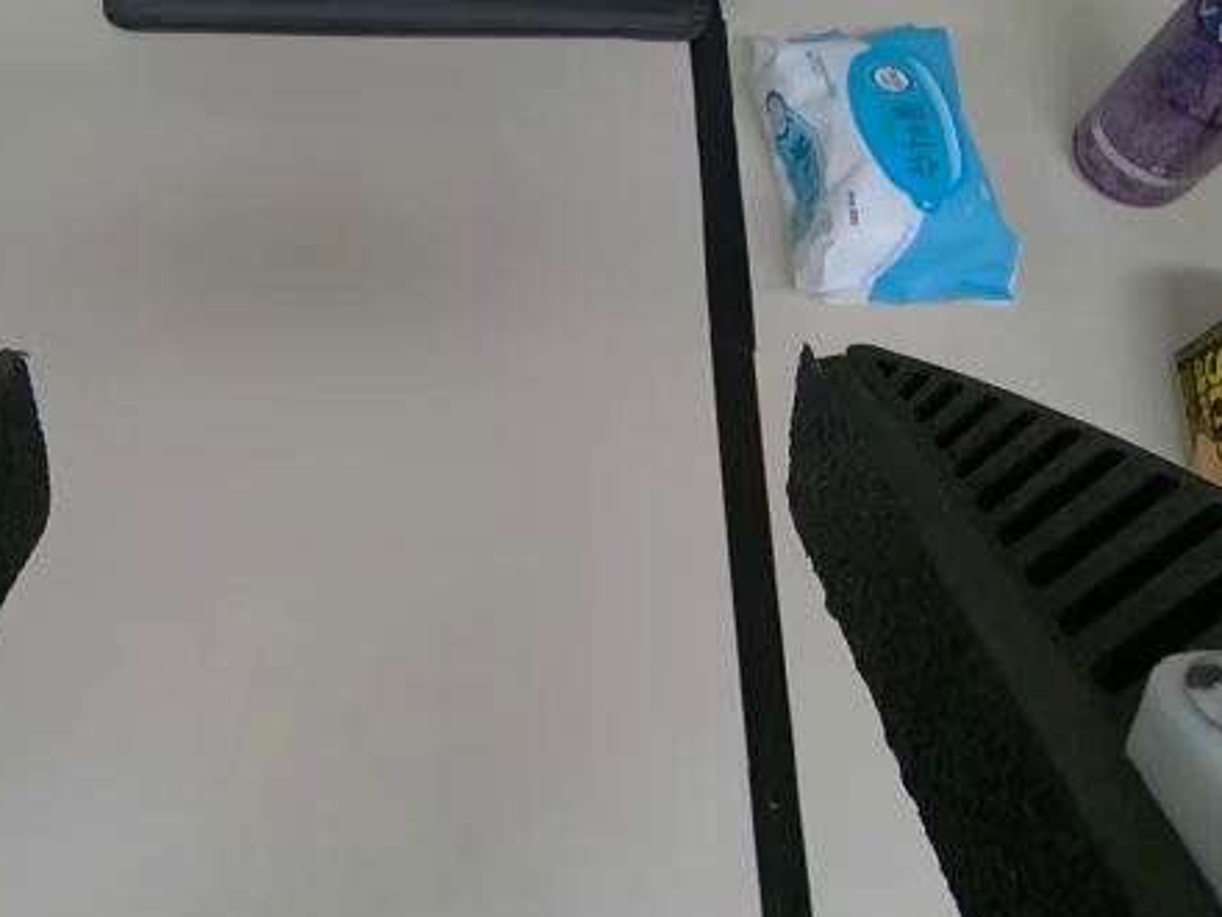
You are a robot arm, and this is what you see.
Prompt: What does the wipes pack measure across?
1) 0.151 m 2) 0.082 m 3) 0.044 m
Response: 2

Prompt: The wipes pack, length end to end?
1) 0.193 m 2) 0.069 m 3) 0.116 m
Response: 3

